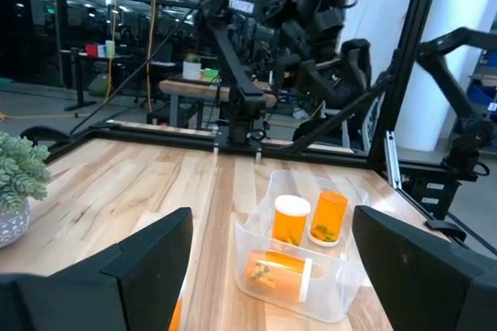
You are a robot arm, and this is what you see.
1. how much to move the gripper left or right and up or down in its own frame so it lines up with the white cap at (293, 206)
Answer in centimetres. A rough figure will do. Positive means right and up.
[5, -12]
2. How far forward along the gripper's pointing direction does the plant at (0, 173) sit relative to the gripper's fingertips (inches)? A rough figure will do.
7
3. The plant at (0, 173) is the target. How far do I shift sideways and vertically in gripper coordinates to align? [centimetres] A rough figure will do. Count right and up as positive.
[-27, -5]
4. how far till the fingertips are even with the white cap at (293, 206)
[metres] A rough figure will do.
0.25
